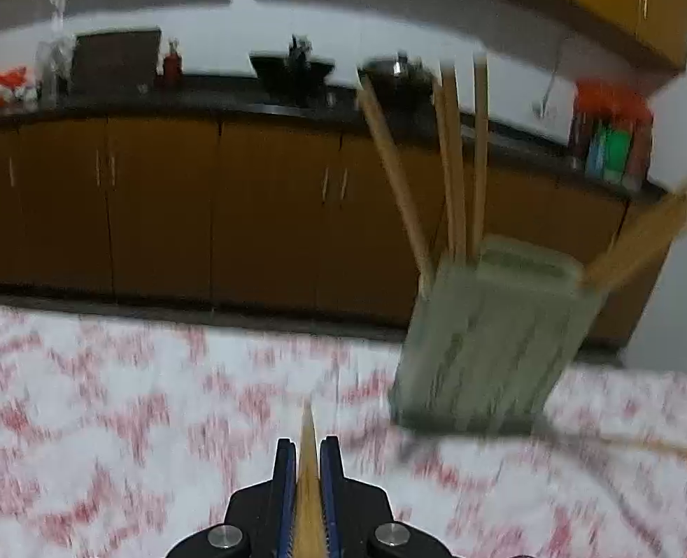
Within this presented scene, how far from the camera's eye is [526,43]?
1716 mm

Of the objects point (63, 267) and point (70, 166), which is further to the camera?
point (63, 267)

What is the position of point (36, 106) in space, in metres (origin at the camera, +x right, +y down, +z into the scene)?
(-1.111, -0.703, 1.228)

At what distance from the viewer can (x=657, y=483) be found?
30.4cm

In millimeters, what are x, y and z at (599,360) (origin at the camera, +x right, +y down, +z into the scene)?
(1232, 340, 1782)

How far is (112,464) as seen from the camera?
23.6cm

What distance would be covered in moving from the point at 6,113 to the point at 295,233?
1.208 m

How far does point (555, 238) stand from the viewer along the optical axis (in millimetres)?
1542

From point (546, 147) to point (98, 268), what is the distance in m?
2.073

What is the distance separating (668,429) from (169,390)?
544 mm

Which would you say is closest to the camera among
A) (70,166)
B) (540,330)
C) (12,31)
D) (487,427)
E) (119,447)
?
(119,447)

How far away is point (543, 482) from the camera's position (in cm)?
29.4

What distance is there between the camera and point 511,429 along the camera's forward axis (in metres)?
0.337

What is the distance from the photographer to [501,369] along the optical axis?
30.4cm

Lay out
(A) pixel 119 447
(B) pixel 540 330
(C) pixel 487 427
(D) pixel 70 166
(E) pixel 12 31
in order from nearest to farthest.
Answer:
(A) pixel 119 447, (B) pixel 540 330, (C) pixel 487 427, (D) pixel 70 166, (E) pixel 12 31

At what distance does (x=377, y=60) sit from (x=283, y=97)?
378 millimetres

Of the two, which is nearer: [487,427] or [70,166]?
[487,427]

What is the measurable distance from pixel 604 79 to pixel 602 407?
7.059 feet

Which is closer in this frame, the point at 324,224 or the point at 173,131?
the point at 173,131

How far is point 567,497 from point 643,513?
90 mm

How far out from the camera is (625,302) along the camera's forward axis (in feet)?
5.594

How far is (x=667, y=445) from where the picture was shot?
36.1 cm

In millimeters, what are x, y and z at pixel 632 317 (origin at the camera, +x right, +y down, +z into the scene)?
(1405, 130, 1748)
